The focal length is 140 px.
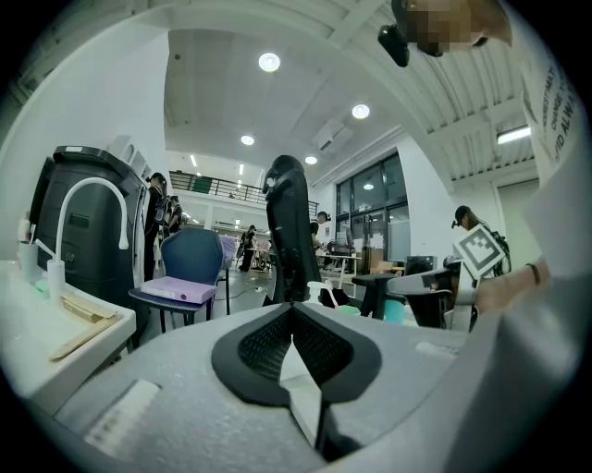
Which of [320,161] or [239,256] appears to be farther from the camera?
[320,161]

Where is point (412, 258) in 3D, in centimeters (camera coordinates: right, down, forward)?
(257.6, 50.2, 249.6)

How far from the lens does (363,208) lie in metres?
5.213

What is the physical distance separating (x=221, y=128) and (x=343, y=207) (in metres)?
6.121

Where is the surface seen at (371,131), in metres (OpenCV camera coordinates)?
(2.768, -3.703, 3.936)

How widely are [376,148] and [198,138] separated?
6871 mm

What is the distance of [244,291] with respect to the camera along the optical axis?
6.851 feet

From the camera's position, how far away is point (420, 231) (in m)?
2.846

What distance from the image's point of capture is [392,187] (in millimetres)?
4118

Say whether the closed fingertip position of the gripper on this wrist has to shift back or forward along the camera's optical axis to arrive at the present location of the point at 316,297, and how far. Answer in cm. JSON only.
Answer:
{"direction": "forward", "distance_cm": 18.8}

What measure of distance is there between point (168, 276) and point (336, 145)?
619.7 centimetres

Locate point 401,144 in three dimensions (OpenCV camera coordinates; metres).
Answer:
(3.428, -2.882, 3.315)

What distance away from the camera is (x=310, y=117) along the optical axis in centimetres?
390.9

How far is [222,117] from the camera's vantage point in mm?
3719

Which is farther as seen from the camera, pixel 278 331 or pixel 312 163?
pixel 312 163

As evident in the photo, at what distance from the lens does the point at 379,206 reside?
4514mm

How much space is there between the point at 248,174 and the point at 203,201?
2357 millimetres

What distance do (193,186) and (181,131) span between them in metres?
2.307

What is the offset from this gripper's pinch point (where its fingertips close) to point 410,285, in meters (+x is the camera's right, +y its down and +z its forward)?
(0.165, 0.021, 0.056)

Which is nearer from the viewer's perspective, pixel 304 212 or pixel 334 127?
pixel 304 212

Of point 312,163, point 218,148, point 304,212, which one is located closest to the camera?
point 304,212

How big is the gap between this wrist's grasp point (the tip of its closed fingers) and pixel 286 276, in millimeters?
501

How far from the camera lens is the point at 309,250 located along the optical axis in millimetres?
477

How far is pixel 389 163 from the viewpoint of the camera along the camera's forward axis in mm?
4208

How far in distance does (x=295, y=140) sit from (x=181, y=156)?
4787 millimetres

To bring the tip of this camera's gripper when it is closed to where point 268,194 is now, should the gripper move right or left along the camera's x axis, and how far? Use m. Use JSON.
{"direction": "left", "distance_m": 0.126}

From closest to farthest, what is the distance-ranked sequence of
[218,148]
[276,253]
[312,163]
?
[276,253] → [218,148] → [312,163]
